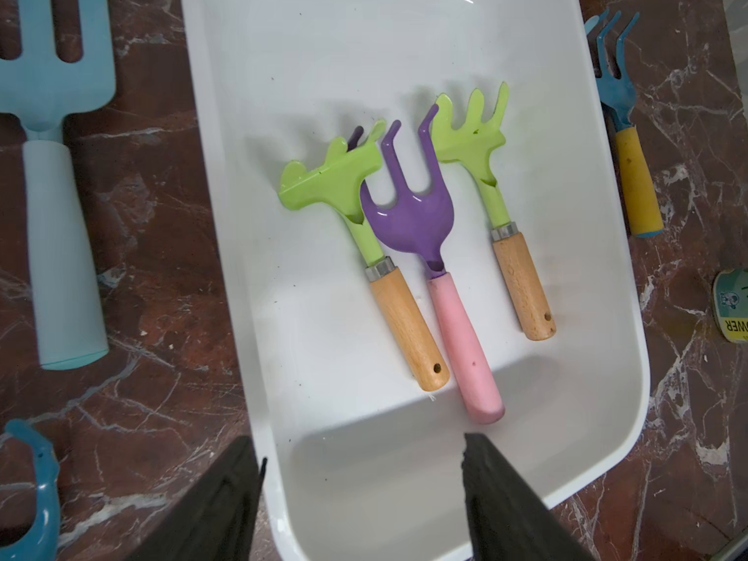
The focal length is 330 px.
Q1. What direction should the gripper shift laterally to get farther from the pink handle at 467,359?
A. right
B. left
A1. B

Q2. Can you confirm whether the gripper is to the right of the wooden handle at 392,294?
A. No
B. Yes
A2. A

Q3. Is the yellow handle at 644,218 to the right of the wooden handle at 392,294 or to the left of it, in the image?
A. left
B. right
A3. B

